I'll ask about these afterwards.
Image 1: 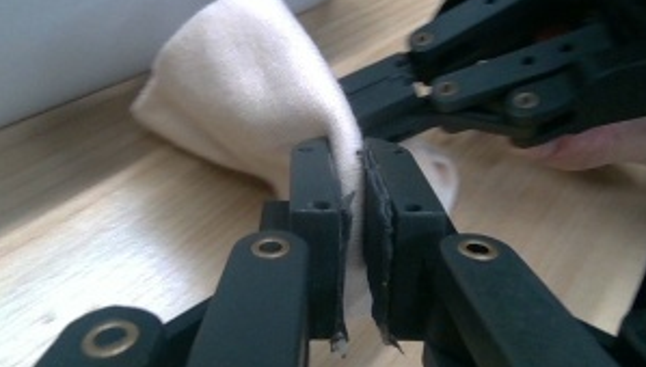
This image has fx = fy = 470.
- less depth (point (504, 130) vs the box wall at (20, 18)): The box wall at (20, 18).
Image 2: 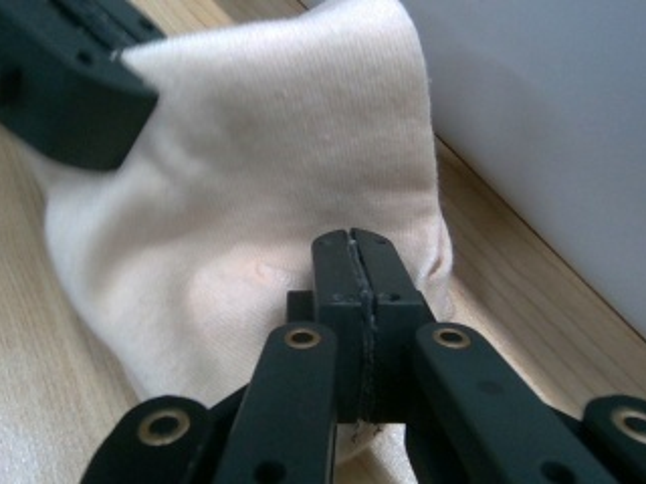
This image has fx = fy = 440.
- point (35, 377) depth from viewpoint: 10.9 centimetres.
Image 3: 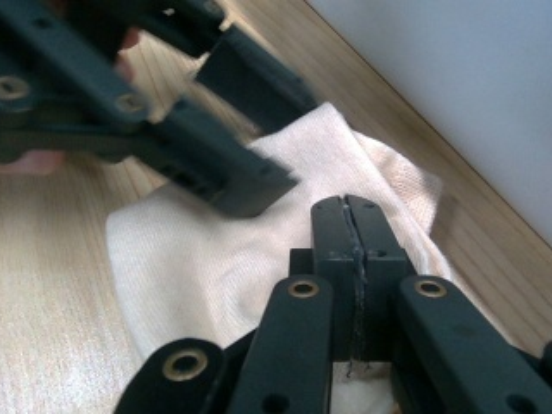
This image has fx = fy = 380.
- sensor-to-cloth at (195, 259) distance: 10.6 centimetres.
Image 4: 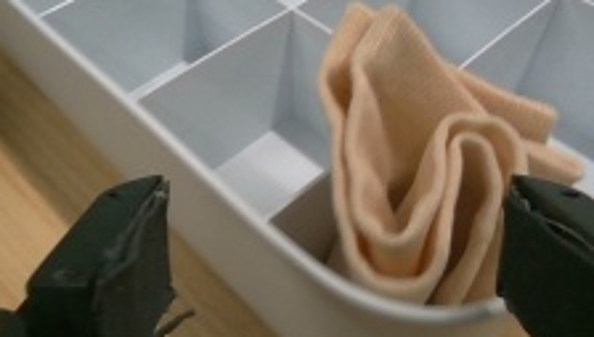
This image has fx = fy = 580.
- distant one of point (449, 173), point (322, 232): Point (322, 232).
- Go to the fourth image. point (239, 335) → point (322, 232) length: 4.9 centimetres.
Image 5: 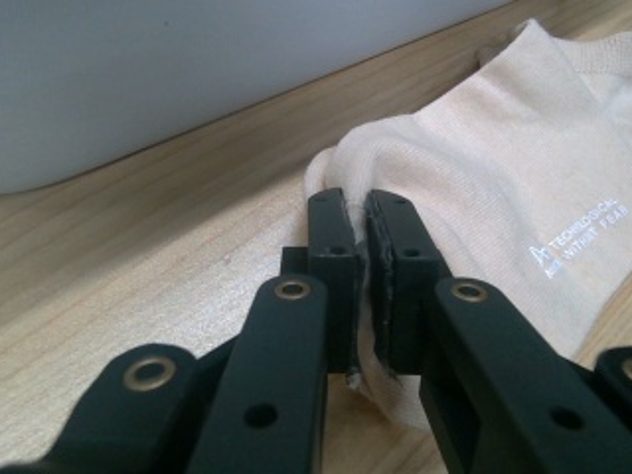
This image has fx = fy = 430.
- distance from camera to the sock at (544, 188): 13.6 centimetres.
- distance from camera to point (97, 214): 12.4 centimetres.
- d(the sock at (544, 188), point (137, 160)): 12.9 centimetres.
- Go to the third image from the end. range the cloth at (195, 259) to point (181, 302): 1.2 centimetres.
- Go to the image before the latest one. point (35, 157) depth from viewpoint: 24.0 centimetres.
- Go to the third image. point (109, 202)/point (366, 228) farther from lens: Point (109, 202).
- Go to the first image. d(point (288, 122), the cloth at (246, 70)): 1.6 centimetres.
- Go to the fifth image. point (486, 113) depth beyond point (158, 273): 2.9 centimetres.
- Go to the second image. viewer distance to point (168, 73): 8.1 centimetres.
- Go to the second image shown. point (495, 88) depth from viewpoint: 11.3 centimetres.
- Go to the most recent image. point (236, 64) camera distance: 12.3 centimetres.
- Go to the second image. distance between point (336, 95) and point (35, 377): 10.2 centimetres.
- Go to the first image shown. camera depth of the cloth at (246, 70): 11.0 centimetres.
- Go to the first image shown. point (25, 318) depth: 11.8 centimetres.
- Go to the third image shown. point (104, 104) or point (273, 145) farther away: Point (273, 145).
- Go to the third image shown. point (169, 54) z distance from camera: 18.8 centimetres.
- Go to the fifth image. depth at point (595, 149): 14.7 centimetres.
